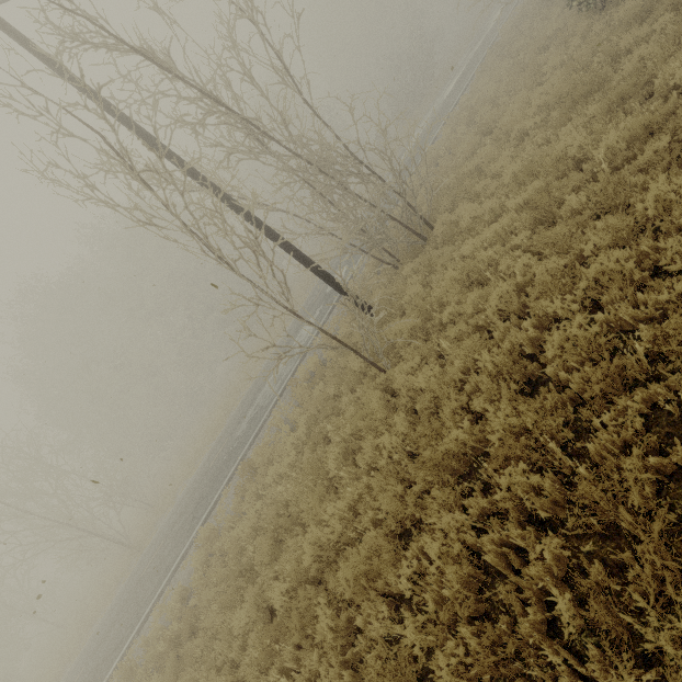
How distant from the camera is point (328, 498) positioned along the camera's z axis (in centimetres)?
678

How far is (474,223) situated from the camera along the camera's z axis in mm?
8623

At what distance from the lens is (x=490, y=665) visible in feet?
9.48

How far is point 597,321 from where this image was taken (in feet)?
14.5

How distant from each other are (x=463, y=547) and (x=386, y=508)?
44.1 inches

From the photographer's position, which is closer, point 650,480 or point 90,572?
point 650,480

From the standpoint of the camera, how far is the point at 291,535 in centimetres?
733

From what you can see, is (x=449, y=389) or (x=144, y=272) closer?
(x=449, y=389)

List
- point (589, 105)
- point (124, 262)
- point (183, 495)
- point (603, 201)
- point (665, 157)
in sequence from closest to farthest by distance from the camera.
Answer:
point (665, 157) → point (603, 201) → point (589, 105) → point (183, 495) → point (124, 262)

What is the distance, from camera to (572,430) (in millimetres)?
4126

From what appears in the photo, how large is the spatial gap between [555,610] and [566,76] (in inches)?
474

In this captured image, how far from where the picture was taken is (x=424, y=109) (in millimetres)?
33594

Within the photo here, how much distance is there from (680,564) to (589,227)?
182 inches

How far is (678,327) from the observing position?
10.8 feet

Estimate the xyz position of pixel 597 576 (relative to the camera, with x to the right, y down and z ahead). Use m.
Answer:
(2.03, 1.86, 2.77)

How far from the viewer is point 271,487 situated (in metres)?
9.95

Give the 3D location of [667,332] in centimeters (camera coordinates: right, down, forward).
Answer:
(346, -8, 372)

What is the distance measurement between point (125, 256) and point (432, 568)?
3185cm

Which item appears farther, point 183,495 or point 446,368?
point 183,495

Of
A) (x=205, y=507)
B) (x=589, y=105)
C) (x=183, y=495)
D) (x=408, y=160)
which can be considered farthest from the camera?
(x=408, y=160)
